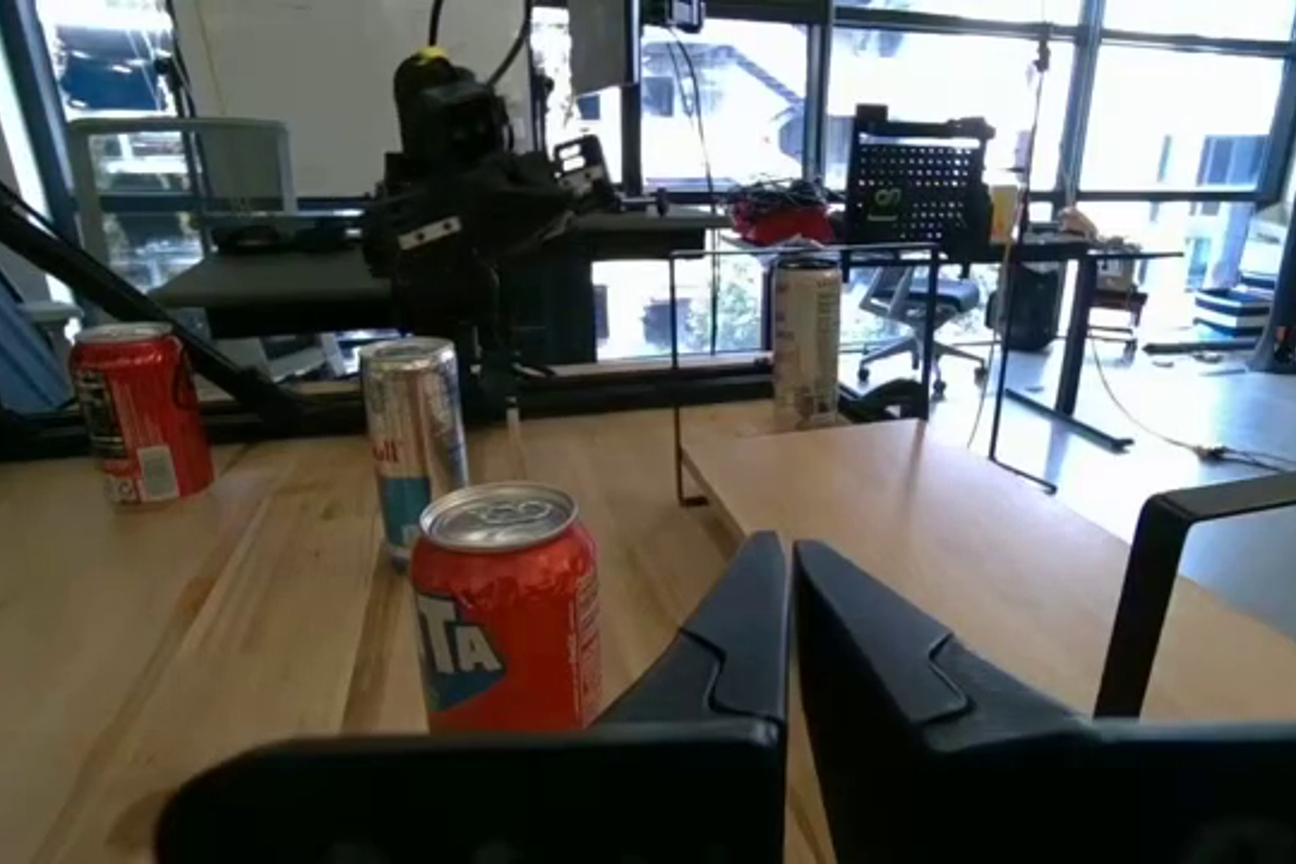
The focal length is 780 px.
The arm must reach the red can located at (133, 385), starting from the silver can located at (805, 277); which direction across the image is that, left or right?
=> left
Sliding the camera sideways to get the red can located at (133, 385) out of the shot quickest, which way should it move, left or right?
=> right
